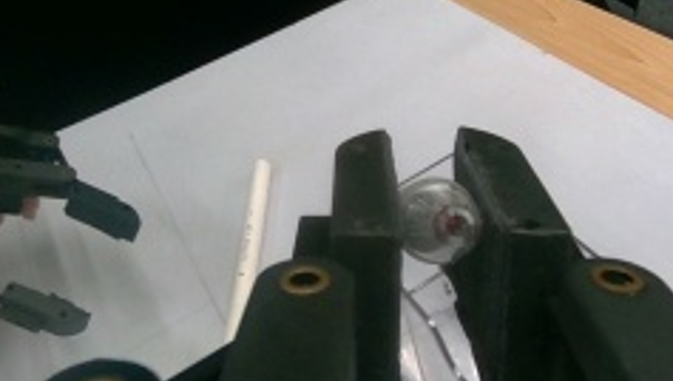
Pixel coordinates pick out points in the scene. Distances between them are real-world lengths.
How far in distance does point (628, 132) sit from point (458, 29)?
7.07 inches

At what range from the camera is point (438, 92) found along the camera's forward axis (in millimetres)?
453

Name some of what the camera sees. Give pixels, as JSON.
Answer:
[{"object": "box", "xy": [447, 334]}]

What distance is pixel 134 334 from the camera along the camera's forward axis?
0.359 m

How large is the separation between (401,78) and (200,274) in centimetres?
21.3

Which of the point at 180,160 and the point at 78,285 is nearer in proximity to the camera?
the point at 78,285

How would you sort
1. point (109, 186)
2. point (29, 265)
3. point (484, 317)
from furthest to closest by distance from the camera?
point (109, 186), point (29, 265), point (484, 317)

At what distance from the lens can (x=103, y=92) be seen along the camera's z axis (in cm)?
91.8

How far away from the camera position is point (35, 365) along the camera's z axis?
358mm

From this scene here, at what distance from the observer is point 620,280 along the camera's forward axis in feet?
0.235

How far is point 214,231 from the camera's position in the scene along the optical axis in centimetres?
40.1

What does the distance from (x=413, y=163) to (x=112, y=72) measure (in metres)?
0.648

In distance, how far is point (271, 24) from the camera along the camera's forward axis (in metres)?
1.000

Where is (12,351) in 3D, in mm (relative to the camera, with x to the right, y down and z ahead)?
(-184, 91, 368)

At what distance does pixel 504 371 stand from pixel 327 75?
1.422 feet

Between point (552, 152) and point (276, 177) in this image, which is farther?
point (276, 177)

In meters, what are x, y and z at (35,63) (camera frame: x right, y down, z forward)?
(-0.411, -0.174, 0.852)

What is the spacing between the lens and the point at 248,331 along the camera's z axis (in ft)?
0.210
